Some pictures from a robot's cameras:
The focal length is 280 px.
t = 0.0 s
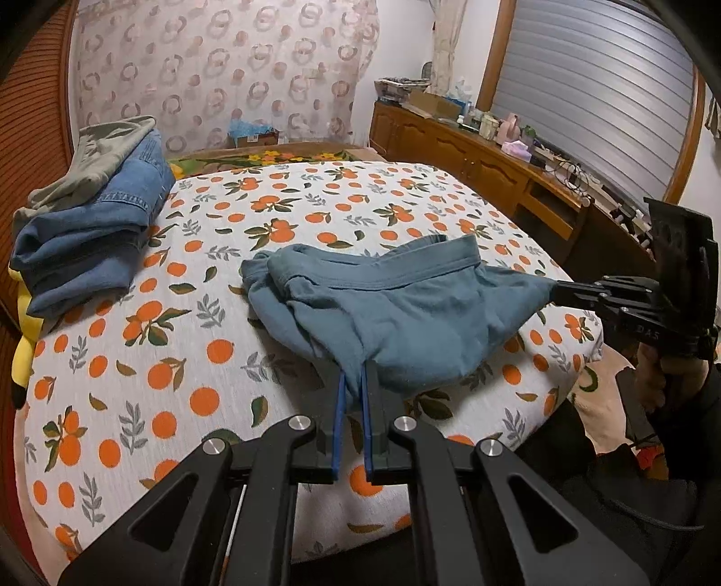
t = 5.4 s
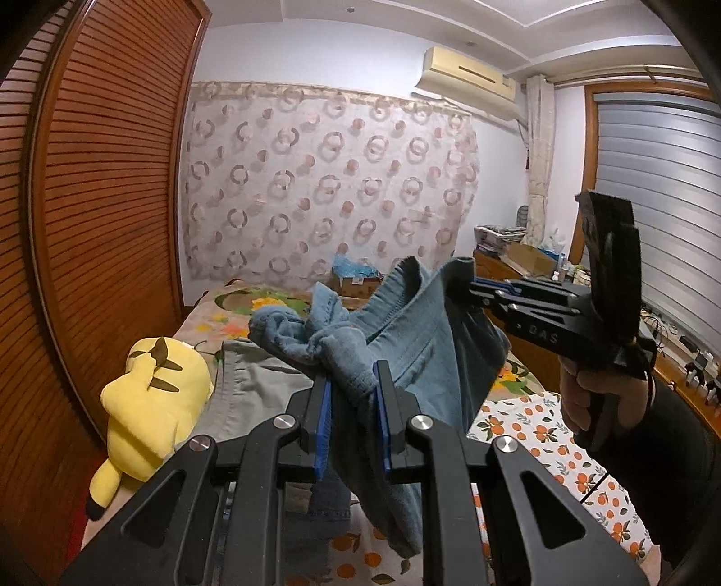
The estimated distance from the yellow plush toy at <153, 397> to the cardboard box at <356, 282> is one hundred fifty-four centimetres.
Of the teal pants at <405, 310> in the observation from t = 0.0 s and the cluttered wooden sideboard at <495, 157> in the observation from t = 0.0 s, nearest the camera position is the teal pants.
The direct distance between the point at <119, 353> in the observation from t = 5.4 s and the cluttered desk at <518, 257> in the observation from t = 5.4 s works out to two hundred nineteen centimetres.
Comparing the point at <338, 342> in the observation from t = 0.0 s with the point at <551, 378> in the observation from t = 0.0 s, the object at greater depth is the point at <551, 378> in the observation from t = 0.0 s.
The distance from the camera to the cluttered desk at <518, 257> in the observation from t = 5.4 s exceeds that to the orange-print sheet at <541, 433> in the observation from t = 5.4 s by one hundred thirty-three centimetres.
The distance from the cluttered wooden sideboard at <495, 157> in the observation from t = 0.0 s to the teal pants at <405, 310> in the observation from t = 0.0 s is one hundred forty-four centimetres.
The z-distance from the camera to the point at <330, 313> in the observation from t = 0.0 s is fifteen centimetres.
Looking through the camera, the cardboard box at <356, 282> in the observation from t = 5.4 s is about one hundred eighty-seven centimetres away.
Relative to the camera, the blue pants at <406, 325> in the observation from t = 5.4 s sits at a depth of thirteen centimetres.
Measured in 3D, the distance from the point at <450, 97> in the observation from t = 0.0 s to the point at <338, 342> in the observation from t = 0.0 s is two hundred eighteen centimetres.
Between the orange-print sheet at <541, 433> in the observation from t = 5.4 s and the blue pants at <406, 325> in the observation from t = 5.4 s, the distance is forty-four centimetres.
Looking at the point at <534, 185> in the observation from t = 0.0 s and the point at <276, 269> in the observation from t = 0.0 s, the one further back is the point at <534, 185> in the observation from t = 0.0 s.
